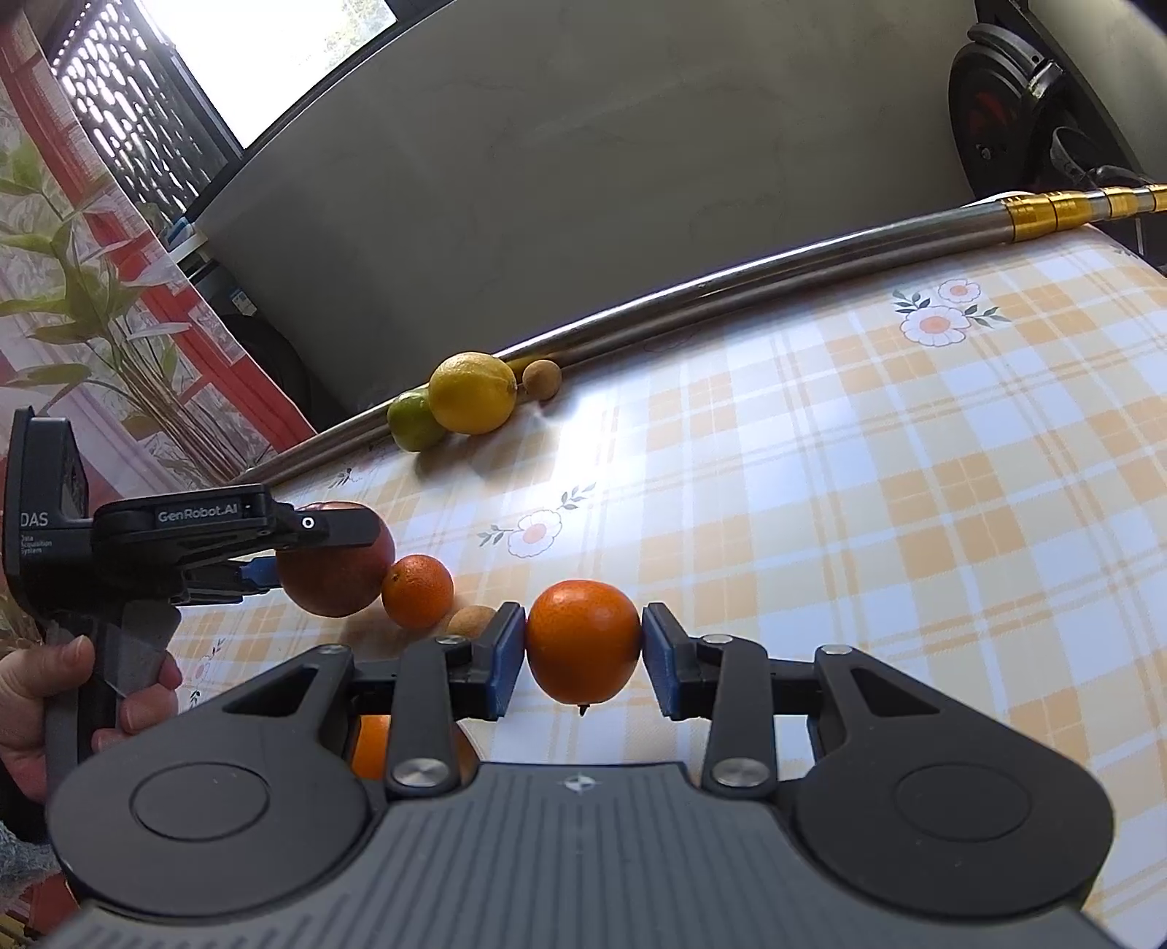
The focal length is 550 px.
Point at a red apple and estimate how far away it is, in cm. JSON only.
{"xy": [326, 581], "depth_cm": 24.9}
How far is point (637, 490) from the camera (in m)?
0.264
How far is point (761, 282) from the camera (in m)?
0.313
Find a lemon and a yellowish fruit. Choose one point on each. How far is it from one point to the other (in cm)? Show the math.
Lemon: at (472, 387), depth ≈ 34.1 cm
Yellowish fruit: at (540, 377), depth ≈ 35.4 cm
Offset across the image ≈ 4.4 cm
Depth offset = 35.4 - 34.1 = 1.3 cm
Distance = √(offset across the image² + depth offset²) = √(4.4² + 1.3²) = 4.6 cm
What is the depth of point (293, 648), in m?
0.309
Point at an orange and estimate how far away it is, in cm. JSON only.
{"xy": [581, 624], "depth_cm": 13.0}
